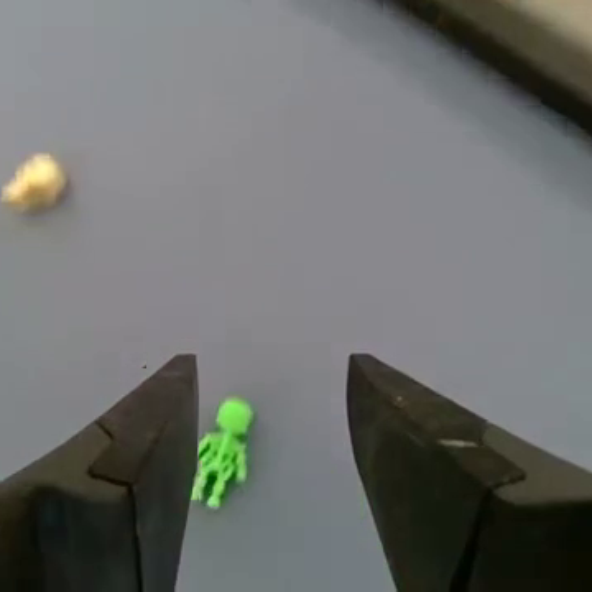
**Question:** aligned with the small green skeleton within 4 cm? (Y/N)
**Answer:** N.

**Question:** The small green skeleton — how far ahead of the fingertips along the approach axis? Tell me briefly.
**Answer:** Close to 4.8 cm.

